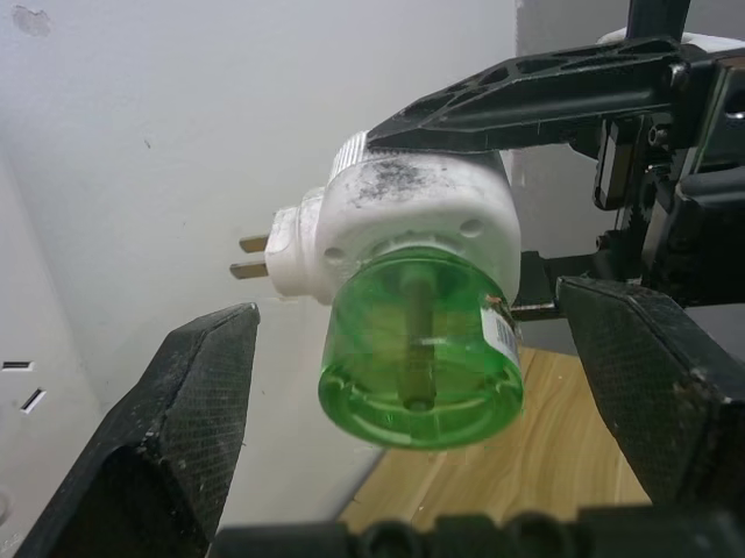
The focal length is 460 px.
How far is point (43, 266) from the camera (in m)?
0.171
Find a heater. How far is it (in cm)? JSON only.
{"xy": [406, 215], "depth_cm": 9.7}
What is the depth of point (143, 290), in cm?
21.1
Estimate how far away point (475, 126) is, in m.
0.102
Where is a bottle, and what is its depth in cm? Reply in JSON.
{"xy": [421, 353], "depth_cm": 8.4}
